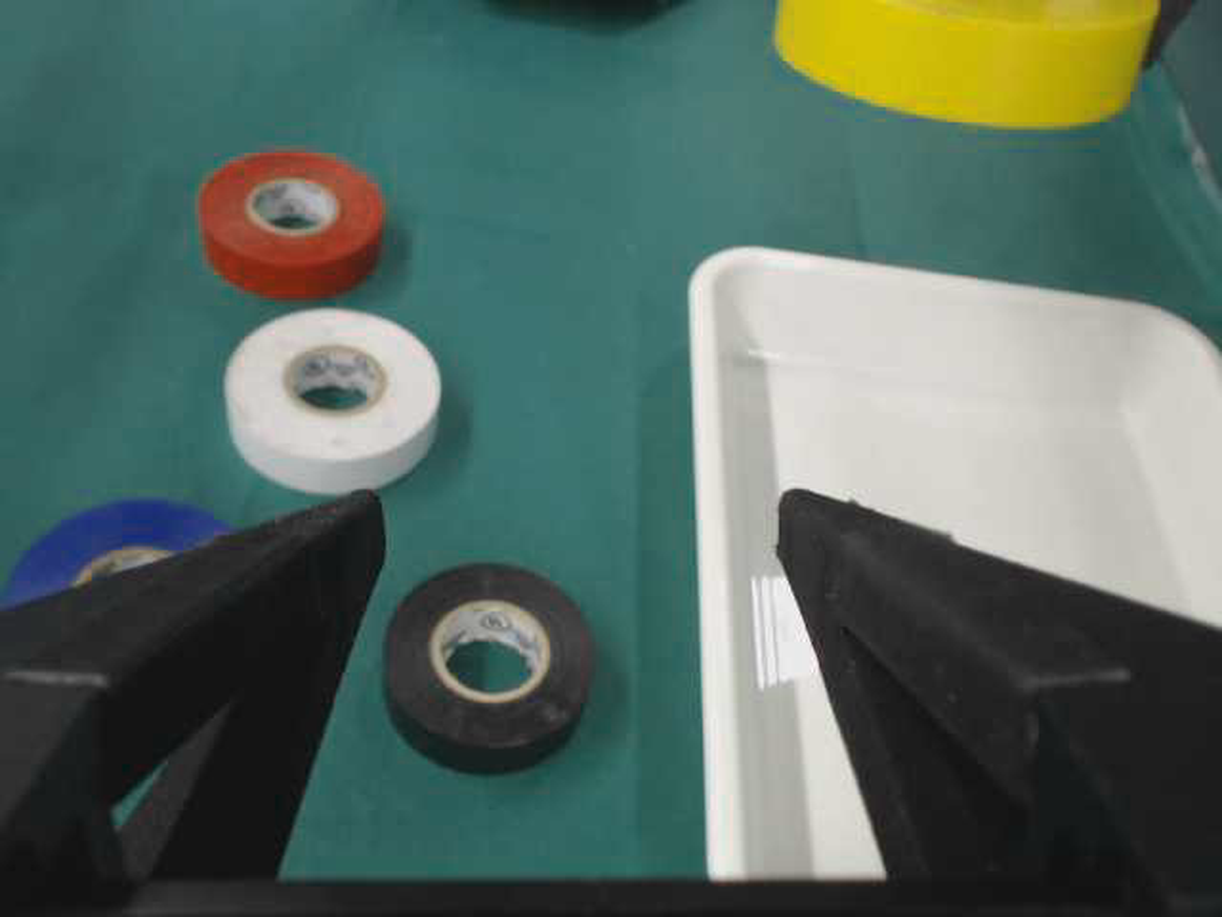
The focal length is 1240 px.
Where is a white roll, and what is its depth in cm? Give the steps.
Pixel: (333, 390)
Opposite edges: (226, 402), (438, 402)
Size in the image = 438 - 226 = 212 px
Actual size ≈ 7.2 cm
Distance = focal length * actual size / size in the image = 1240 * 7.2 / 212 = 42.1 cm
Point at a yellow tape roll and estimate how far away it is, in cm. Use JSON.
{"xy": [982, 85], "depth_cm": 30.6}
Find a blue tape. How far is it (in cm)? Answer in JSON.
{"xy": [48, 568], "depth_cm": 37.2}
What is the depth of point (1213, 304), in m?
0.596
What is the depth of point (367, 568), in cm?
15.1
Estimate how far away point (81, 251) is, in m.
0.485
